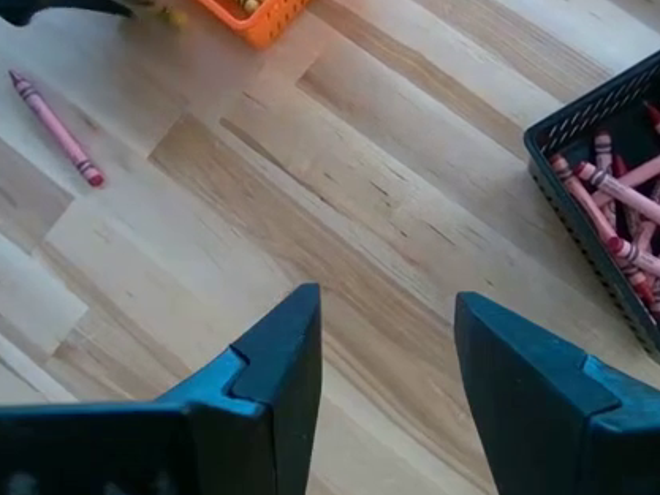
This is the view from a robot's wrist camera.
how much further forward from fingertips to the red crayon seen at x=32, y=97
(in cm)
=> 22.2 centimeters
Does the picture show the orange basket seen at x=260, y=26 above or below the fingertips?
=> above
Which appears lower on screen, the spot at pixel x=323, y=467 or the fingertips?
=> the spot at pixel x=323, y=467
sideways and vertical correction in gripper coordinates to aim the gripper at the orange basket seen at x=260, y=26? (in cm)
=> left 5.9 centimeters; up 5.8 centimeters
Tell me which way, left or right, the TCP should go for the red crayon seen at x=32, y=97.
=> left
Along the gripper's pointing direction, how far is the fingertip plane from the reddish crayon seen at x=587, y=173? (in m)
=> 0.173 meters
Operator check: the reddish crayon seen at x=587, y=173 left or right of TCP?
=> right
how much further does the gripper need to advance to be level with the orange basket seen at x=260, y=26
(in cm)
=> 19.1 centimeters
